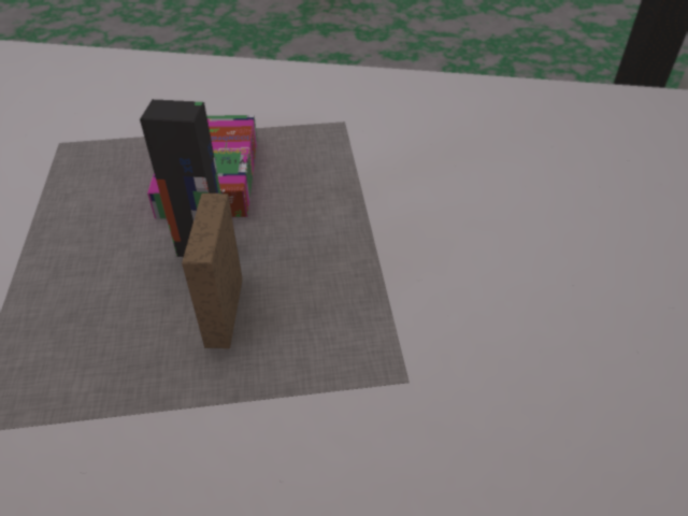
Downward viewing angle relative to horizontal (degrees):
45
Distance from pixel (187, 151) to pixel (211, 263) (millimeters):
96
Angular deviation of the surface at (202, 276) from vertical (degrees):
0
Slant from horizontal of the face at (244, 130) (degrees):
0
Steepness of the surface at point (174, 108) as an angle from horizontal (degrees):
0
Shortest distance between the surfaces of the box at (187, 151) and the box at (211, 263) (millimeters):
21
